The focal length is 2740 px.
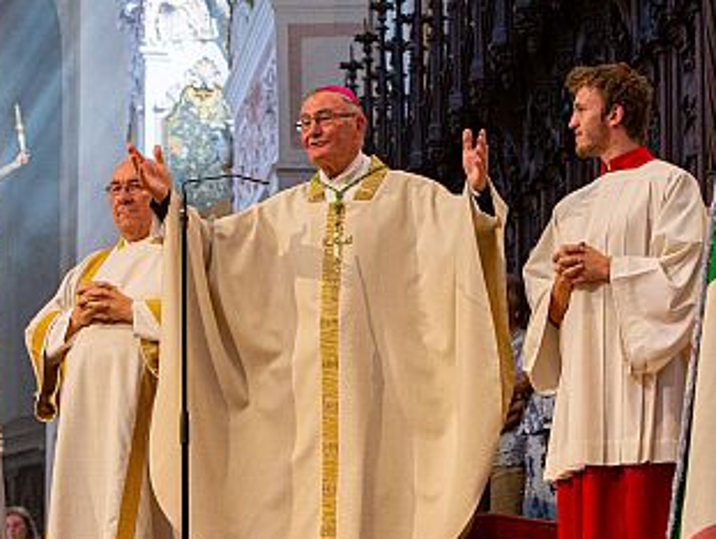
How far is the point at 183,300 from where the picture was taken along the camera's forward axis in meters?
8.53

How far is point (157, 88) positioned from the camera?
1193 inches

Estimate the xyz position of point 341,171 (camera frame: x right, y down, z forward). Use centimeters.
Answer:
(-5, -32, 898)

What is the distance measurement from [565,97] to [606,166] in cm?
544

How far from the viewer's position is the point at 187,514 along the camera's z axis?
8.46 m

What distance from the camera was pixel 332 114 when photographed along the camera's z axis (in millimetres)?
8843

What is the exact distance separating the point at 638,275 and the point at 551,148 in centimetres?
606

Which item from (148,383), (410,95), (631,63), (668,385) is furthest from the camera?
(410,95)

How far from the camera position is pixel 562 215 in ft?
27.0

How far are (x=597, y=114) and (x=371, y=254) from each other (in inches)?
47.2

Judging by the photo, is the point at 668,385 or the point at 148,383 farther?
the point at 148,383

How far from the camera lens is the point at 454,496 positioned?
8.57m

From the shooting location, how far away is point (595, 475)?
7.78m

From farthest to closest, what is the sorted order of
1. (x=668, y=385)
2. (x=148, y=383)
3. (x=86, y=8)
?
(x=86, y=8) → (x=148, y=383) → (x=668, y=385)

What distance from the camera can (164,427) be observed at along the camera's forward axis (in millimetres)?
8769

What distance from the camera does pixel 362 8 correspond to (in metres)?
21.5

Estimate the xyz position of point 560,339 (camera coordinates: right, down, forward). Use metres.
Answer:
(0.60, 0.21, 8.11)

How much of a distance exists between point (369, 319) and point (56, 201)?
85.0ft

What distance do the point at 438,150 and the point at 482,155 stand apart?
24.5 ft

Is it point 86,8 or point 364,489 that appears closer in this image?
point 364,489

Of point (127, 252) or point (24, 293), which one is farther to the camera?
point (24, 293)

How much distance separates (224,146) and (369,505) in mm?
20591

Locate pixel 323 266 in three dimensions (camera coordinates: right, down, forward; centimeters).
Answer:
(-11, -1, 889)
